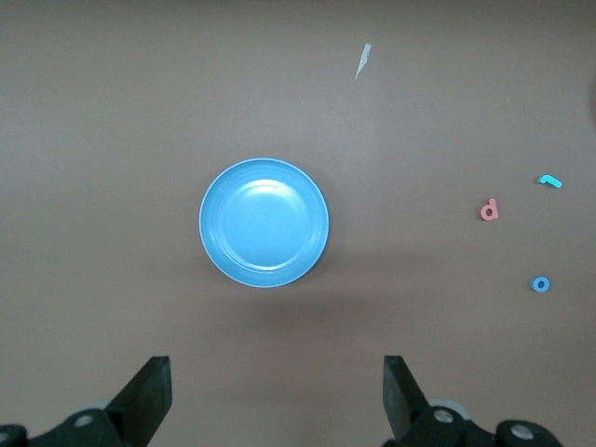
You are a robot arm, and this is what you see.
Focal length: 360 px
> distance from camera to the blue plate @ (263, 223)? Answer in a sentence.
Measured from the camera, the blue plate @ (263, 223) is 56.7 cm away.
> dist the blue plate @ (263, 223) to pixel (345, 270)? Answer in a sentence.
The distance separating the blue plate @ (263, 223) and pixel (345, 270) is roughly 15.0 cm.
> I need to know if pixel (97, 17) is closer than 120 cm to the camera.
yep
> At what distance from the camera does pixel (564, 84) appear? Tell me briefly.
The picture puts pixel (564, 84) at a depth of 53.4 cm.
